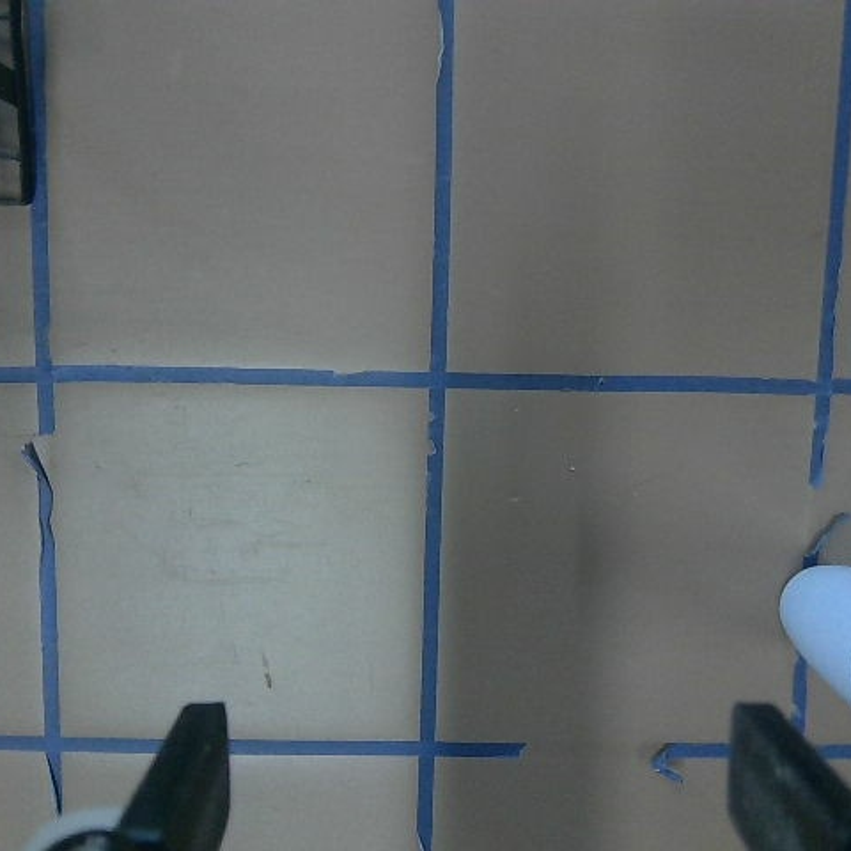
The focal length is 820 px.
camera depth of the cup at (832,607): 46.3cm.
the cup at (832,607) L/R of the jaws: Right.
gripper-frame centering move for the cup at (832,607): 22.4cm right and 7.7cm down.
